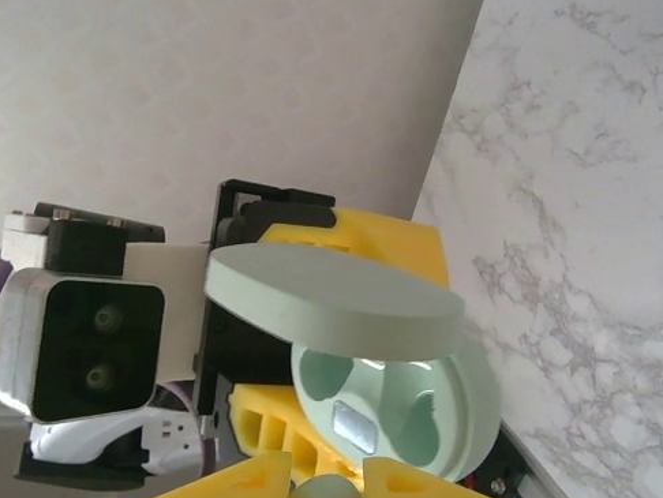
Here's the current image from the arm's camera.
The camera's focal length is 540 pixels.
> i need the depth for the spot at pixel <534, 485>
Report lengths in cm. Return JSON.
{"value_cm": 47.7}
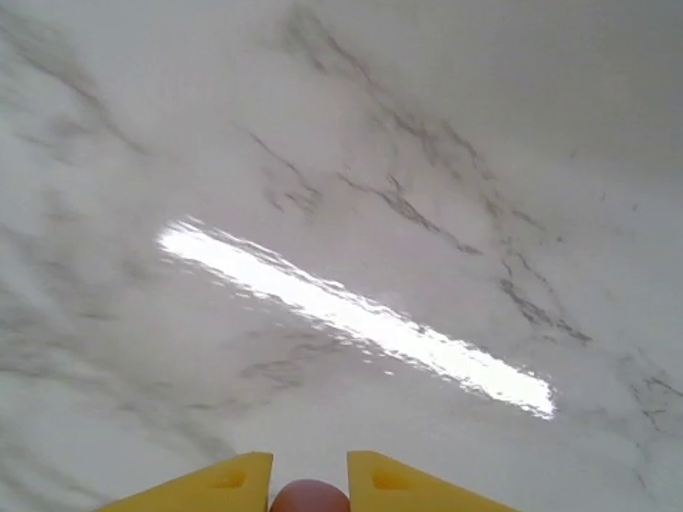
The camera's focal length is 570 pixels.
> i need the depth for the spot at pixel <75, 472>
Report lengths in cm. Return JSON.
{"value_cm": 24.4}
